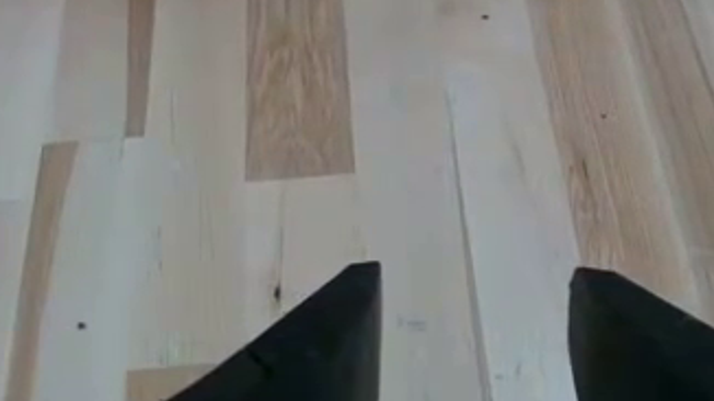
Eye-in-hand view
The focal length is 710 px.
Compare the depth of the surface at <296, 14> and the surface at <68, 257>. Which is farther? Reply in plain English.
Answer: Probably the surface at <296, 14>.
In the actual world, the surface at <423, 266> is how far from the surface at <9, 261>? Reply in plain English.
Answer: It comes to 16.5 centimeters.
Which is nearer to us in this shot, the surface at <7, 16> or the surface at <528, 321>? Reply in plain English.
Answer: The surface at <528, 321>, by the look of it.
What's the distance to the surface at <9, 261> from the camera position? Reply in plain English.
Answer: About 29.3 centimeters from the camera.
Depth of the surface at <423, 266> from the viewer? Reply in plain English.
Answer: I'd say 28.4 centimeters.
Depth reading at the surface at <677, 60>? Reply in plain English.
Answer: I'd say 31.7 centimeters.
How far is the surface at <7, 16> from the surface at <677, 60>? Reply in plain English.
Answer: approx 31.7 centimeters
